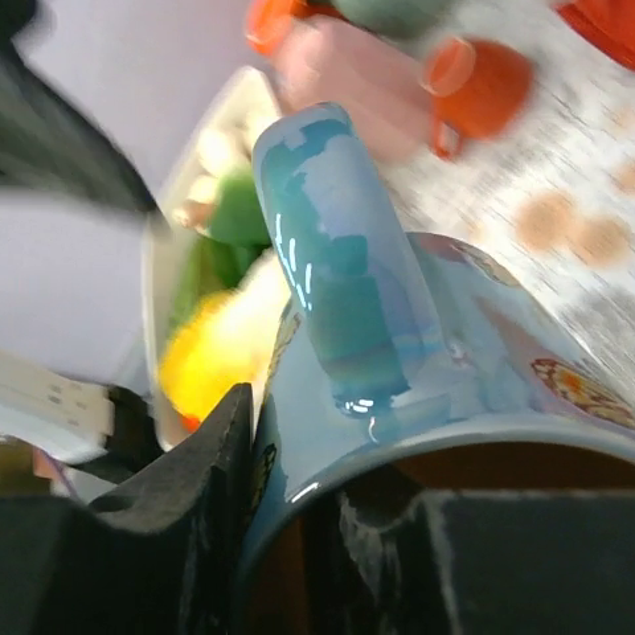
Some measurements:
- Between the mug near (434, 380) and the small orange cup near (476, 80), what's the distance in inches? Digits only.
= 13.6
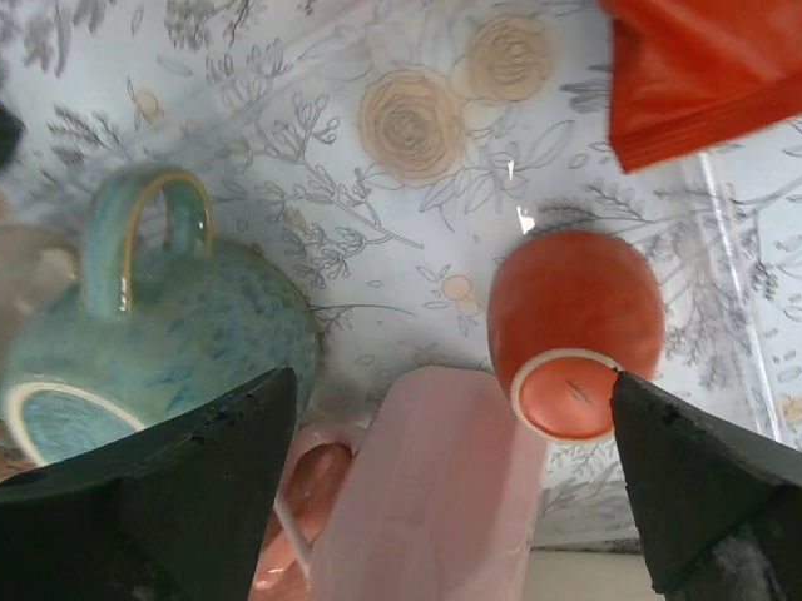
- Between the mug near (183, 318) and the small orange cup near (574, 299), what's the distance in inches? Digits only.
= 5.2
